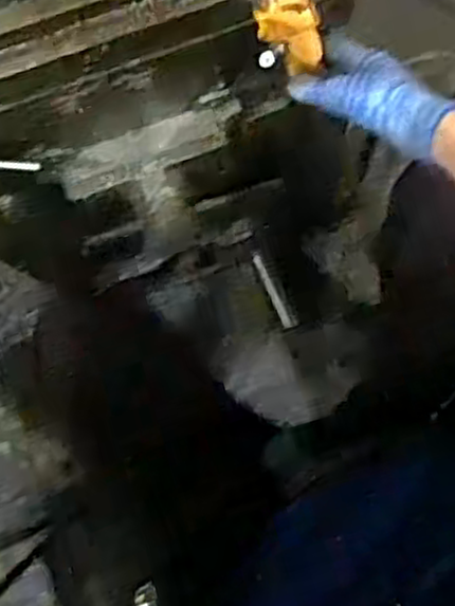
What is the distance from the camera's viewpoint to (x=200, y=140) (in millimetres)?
680

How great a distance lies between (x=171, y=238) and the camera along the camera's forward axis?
0.700 meters

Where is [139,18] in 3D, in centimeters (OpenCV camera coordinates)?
(-6.0, -19.3, 50.8)

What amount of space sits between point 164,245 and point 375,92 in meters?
0.244

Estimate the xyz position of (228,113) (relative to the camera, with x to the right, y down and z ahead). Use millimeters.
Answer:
(1, -167, 669)

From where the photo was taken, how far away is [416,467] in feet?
2.075

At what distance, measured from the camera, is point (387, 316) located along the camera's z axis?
655 mm

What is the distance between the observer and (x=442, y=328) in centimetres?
63.9

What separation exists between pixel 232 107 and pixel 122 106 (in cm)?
9.5

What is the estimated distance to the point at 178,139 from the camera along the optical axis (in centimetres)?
67.3

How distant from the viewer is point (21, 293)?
1.153m

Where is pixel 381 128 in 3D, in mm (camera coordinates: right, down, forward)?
(113, -128, 552)

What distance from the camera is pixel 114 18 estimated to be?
0.510 metres

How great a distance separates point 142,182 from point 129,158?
0.080ft

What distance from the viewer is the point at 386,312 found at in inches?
25.85
